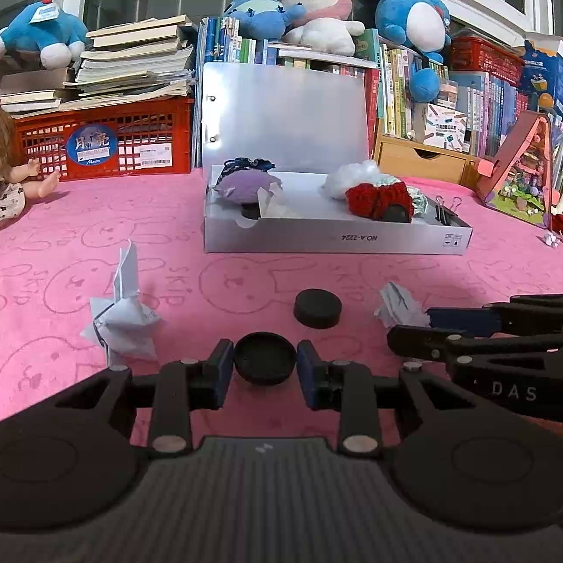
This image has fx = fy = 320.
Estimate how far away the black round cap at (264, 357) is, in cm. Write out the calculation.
Real size: about 3.0 cm
Edges: (264, 331), (264, 386)
Size in the image = 386 - 331 = 55 px
Distance from the camera = focal length * real size / size in the image = 320 * 3.0 / 55 = 17.5 cm
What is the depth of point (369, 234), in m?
0.305
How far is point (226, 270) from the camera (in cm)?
27.4
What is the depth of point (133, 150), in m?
0.524
